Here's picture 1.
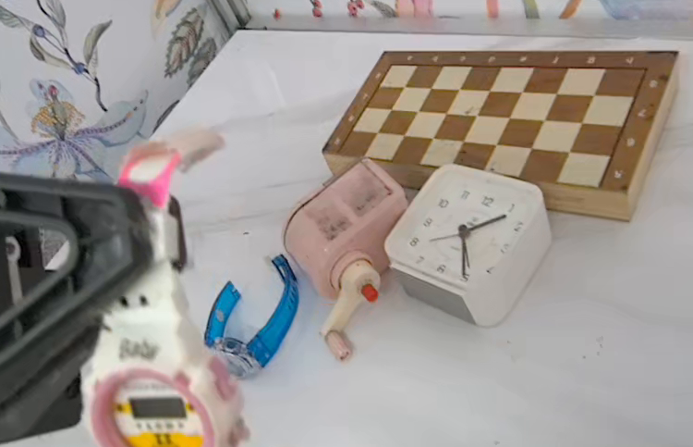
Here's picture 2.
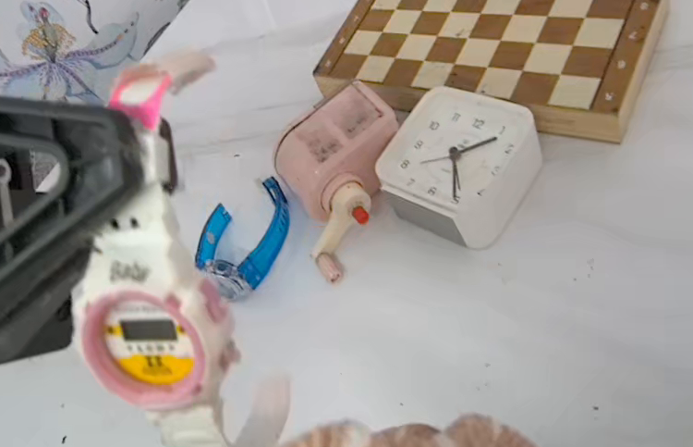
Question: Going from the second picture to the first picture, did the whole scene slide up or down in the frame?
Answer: Down

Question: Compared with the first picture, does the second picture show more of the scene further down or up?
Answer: Down

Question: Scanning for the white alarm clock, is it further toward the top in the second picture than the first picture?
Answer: Yes

